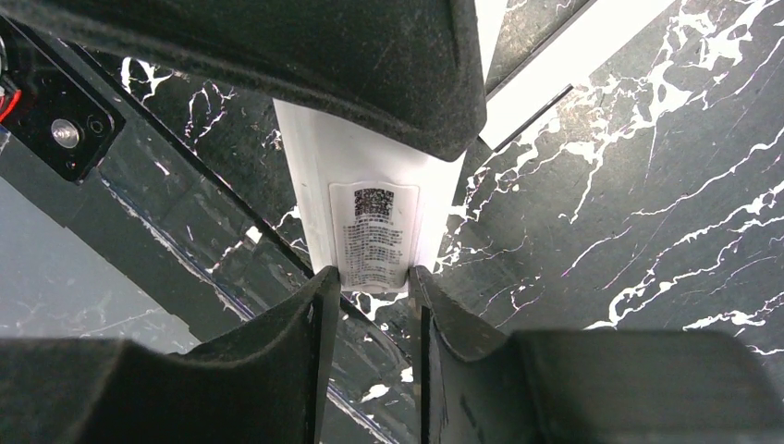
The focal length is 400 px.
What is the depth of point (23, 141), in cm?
28.7
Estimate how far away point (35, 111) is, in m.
0.278
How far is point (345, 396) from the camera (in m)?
0.342
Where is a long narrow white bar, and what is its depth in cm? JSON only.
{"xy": [597, 32], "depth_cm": 19.4}
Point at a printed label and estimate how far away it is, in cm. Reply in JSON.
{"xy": [373, 205], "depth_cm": 10.8}
